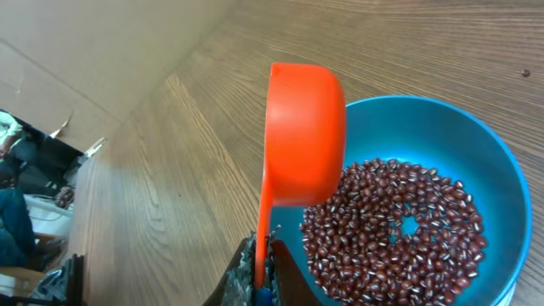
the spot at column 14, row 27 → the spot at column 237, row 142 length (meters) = 0.647
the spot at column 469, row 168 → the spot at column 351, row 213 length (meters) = 0.091
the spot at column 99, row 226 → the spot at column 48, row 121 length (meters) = 0.414
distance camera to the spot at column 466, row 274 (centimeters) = 17.3
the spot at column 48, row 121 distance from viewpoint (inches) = 30.7
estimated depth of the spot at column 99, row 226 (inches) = 23.0
